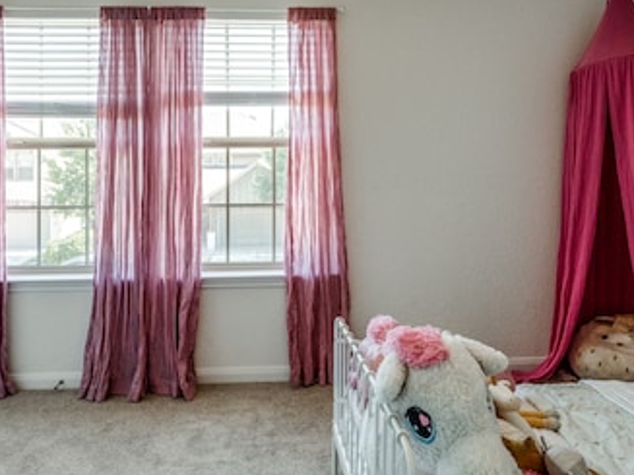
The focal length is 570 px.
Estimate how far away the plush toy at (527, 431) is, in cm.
155.3
